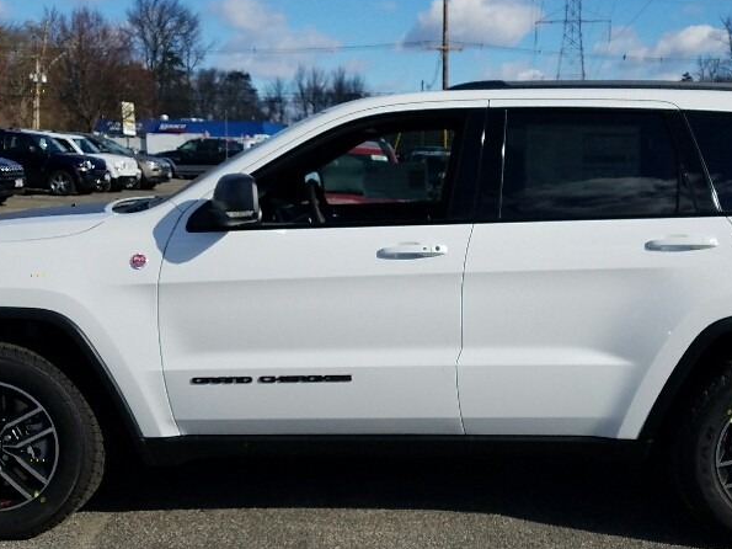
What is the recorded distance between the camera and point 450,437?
3.93m

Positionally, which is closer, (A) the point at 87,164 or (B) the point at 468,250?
(B) the point at 468,250

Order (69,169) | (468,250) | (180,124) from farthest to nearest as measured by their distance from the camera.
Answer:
(180,124) → (69,169) → (468,250)

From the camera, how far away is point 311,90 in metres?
79.6

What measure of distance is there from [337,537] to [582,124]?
6.46 ft

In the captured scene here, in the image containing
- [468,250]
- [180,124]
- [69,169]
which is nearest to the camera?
[468,250]

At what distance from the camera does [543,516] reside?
4.25 metres

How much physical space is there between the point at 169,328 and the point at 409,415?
1.01 m

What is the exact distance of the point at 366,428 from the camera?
3937mm

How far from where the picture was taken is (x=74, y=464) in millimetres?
3997

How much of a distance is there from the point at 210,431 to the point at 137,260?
744 millimetres

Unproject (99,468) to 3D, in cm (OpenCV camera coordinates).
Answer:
(-109, 79, 406)

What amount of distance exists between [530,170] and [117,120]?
67511 millimetres

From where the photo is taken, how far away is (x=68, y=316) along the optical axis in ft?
12.9

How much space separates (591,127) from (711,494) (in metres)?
1.54

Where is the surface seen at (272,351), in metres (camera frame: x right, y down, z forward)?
(-0.37, 0.30, 3.90)

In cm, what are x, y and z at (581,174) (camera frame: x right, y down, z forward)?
(86, -40, 391)

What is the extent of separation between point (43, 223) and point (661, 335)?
2548 mm

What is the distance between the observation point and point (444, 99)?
407cm

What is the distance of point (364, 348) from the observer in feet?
12.7

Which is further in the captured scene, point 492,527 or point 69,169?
point 69,169

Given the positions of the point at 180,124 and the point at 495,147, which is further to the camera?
the point at 180,124

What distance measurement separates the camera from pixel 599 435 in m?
3.87
